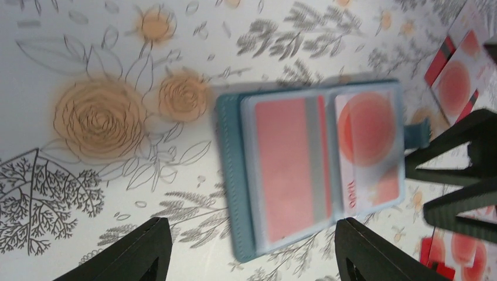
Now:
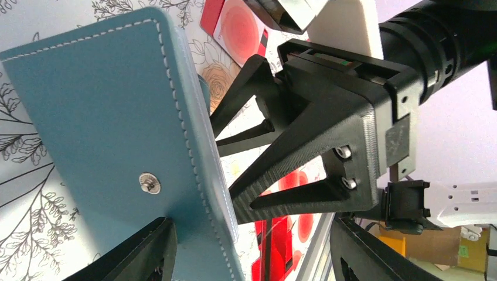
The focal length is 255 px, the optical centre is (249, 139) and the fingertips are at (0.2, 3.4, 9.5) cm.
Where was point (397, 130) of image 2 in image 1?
out of view
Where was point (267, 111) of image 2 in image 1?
[479, 160]
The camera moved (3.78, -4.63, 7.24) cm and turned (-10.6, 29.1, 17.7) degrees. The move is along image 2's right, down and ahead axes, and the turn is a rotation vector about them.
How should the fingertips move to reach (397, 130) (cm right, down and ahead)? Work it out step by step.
Match in image 1: out of view, so can't triangulate
Depth ≈ 11.3 cm
Right of the camera = (x - centre x) * depth / focal length = (397 - 249) * 11.3 / 255 = 6.6 cm
Down from the camera = (y - centre y) * depth / focal length = (130 - 139) * 11.3 / 255 = -0.4 cm
From the fingertips = (right, down, depth) - fingertips = (6.6, -0.4, 11.3) - (0.2, 3.4, 9.5) = (6.4, -3.8, 1.8) cm
Would the fingertips close on that exact spot? no
